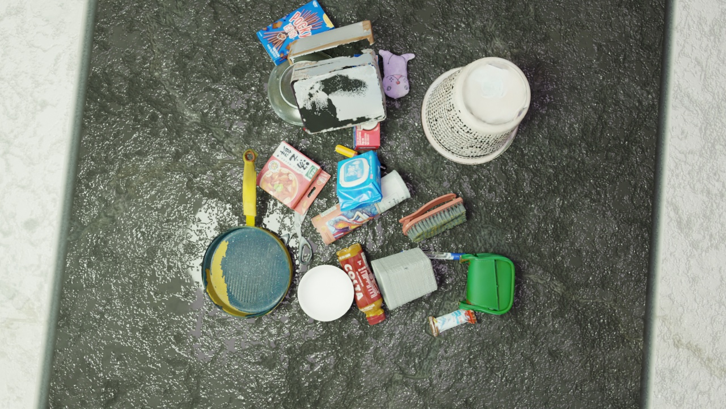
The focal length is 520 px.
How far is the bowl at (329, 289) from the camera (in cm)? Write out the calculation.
Edge pixels: (297, 293), (354, 293)
True size: about 12.4 cm
Size in the image = 354 - 297 = 57 px
Depth = focal length * true size / size in the image = 520 * 12.4 / 57 = 113.1 cm
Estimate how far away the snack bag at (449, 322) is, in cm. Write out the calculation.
Edge pixels: (430, 327), (475, 313)
True size: about 10.4 cm
Size in the image = sqrt((475 - 430)^2 + (327 - 313)^2) = 47 px
Depth = focal length * true size / size in the image = 520 * 10.4 / 47 = 115.1 cm
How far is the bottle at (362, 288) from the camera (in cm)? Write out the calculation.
Edge pixels: (347, 247), (378, 322)
True size: about 17.8 cm
Size in the image = sqrt((378 - 347)^2 + (322 - 247)^2) = 81 px
Depth = focal length * true size / size in the image = 520 * 17.8 / 81 = 114.3 cm
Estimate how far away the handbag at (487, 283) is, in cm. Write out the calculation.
Edge pixels: (487, 253), (487, 313)
True size: about 13.2 cm
Size in the image = 313 - 253 = 60 px
Depth = focal length * true size / size in the image = 520 * 13.2 / 60 = 114.4 cm
